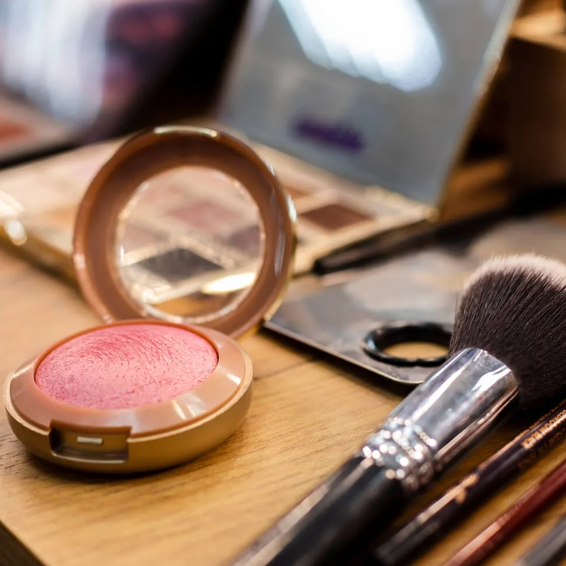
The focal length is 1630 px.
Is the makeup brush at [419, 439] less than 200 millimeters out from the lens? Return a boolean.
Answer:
false
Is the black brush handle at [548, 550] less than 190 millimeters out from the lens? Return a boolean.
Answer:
false
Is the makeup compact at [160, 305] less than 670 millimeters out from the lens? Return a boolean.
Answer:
true
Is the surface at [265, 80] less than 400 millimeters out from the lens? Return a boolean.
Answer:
false
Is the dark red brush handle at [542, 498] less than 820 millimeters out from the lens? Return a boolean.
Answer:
true
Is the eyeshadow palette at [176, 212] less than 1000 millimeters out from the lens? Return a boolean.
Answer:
true
